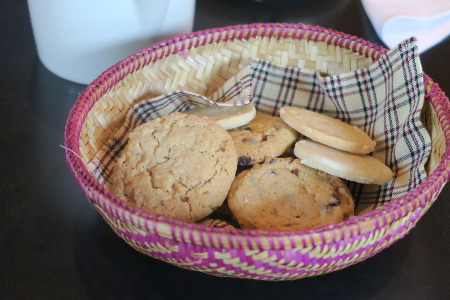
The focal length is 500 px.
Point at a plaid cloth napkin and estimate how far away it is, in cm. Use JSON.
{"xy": [330, 96], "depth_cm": 33.4}
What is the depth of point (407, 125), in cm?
29.5
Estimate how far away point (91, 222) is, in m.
0.290
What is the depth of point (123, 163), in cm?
28.1
